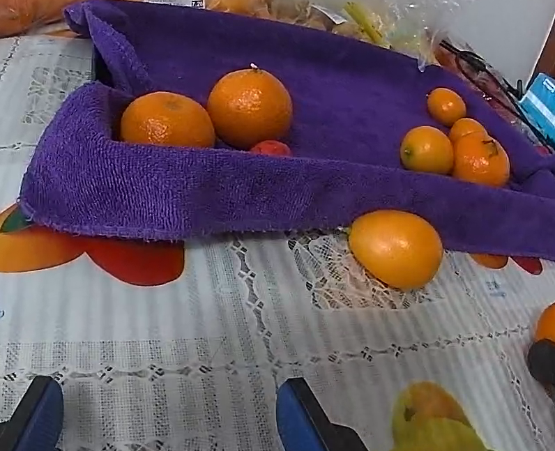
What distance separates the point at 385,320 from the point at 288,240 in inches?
2.13

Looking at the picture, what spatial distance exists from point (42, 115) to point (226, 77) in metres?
0.101

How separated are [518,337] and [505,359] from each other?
23 mm

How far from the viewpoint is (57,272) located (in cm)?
13.6

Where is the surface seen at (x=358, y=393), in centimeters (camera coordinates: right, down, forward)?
(3.1, 5.7, 14.1)

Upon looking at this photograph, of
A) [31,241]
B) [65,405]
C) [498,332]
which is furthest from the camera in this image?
[498,332]

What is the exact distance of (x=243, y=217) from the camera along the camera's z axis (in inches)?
6.44

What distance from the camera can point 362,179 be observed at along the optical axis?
0.582 feet

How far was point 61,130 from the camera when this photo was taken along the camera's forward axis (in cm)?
14.4

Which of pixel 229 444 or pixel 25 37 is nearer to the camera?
pixel 229 444

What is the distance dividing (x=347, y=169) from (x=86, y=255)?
0.108m

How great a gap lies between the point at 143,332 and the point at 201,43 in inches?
9.61

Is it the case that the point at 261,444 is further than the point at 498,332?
No

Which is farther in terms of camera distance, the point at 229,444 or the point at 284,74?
the point at 284,74

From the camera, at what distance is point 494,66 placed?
63.8 cm

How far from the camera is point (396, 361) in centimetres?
15.7

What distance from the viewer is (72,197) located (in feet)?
0.472

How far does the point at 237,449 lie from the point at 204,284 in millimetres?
63

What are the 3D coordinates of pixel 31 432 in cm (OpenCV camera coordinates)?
(-5.2, 4.5, 7.4)

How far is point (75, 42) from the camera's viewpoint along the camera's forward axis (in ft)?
0.925

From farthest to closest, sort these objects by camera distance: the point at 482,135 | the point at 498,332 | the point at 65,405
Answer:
the point at 482,135 > the point at 498,332 > the point at 65,405

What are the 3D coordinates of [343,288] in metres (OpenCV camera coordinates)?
(0.028, 0.025, 0.177)

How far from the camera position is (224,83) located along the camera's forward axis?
20.5 cm
